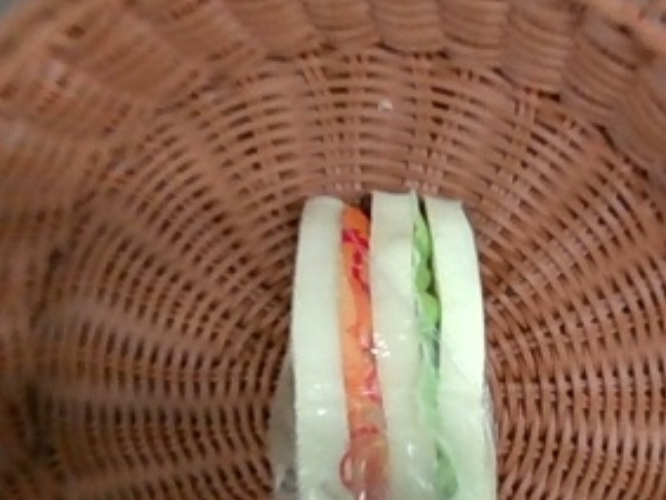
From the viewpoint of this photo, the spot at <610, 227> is 26.9 centimetres away.
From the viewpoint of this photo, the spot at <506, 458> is 28.1 centimetres away.
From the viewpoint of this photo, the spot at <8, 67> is 24.9 centimetres away.
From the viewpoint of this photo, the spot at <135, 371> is 29.9 centimetres away.
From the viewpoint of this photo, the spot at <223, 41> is 27.0 centimetres away.
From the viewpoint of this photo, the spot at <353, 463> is 21.4 centimetres away.
